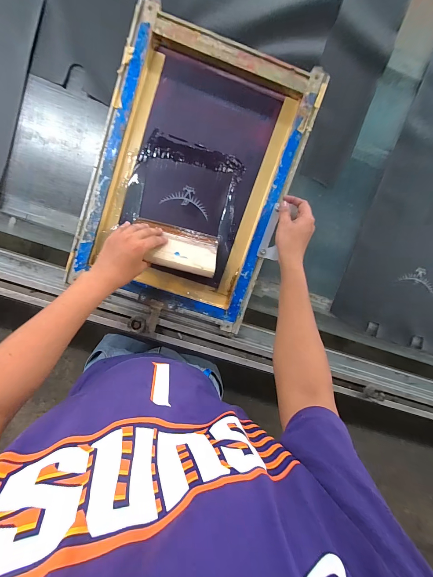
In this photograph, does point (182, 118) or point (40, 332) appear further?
point (182, 118)

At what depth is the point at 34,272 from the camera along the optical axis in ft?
1.79

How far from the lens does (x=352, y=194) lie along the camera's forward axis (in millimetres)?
603

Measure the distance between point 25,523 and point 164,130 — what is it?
2.022 ft

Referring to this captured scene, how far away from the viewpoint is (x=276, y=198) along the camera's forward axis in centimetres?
56.9

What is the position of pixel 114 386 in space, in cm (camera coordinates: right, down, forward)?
(-14.6, 13.9, 35.8)

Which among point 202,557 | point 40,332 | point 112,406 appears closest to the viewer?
point 202,557

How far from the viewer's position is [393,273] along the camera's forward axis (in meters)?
0.67

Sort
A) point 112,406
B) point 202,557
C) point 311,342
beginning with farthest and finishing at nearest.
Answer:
1. point 311,342
2. point 112,406
3. point 202,557

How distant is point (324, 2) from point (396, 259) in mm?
546

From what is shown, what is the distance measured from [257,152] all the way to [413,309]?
52.4 cm

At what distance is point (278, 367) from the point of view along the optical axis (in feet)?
1.48

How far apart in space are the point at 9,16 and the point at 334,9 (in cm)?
61.9

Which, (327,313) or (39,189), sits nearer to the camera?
(39,189)

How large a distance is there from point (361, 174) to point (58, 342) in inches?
26.54

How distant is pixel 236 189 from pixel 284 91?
0.678 ft

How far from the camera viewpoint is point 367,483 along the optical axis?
262 millimetres

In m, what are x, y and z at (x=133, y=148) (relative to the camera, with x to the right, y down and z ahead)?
(-0.175, -0.290, 0.540)

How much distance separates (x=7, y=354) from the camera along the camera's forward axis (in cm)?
31.5

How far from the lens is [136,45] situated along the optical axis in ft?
1.62

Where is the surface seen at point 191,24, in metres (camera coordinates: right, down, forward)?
(-0.051, -0.500, 0.506)

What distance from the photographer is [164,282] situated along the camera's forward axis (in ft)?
1.88

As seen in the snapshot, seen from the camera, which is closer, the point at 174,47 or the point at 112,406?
the point at 112,406
